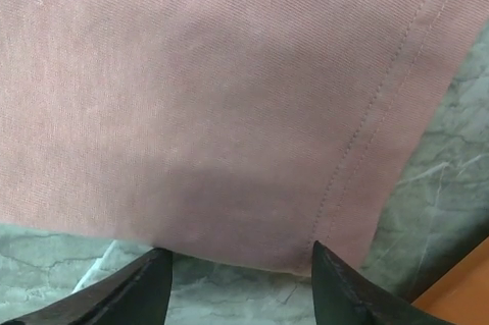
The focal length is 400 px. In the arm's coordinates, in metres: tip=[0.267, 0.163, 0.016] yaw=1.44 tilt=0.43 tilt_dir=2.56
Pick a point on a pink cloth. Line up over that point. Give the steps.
Pink cloth: at (233, 112)
Going straight down, the gripper lands at: (237, 245)
Gap right in the picture ≈ 0.000 m
Gap up in the picture ≈ 0.051 m
Picture right, in the arm's axes = (cos(yaw), sin(yaw)) = (cos(1.44), sin(1.44)) = (0.130, 0.991)
Picture up, in the arm's axes = (-sin(yaw), cos(yaw)) = (-0.991, 0.130)
Move = gap right × picture right + gap up × picture up = 0.000 × (0.130, 0.991) + 0.051 × (-0.991, 0.130) = (-0.051, 0.007) m
Goal = tip + move = (0.267, 0.163) + (-0.051, 0.007) = (0.216, 0.170) m
Distance to move = √((-0.051)² + 0.007²) = 0.051 m
Lined up before the move (within 0.02 m)? 0.051 ≥ 0.02, so no
